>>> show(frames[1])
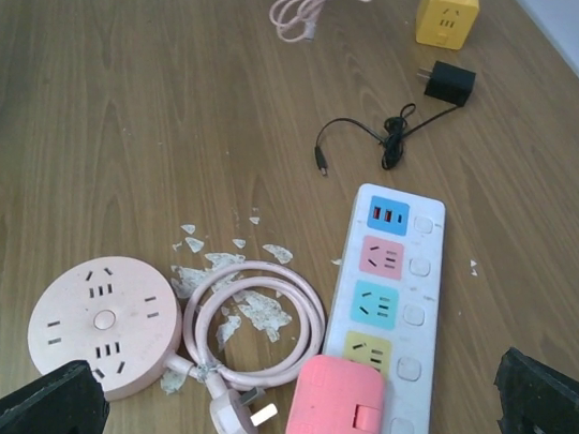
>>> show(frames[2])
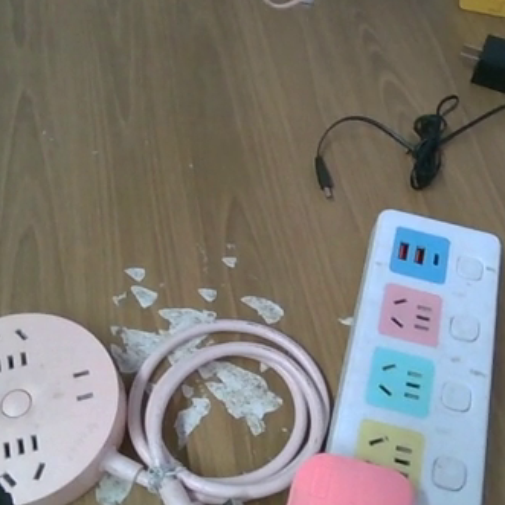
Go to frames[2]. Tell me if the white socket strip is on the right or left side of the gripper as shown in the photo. Right
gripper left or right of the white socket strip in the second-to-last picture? Left
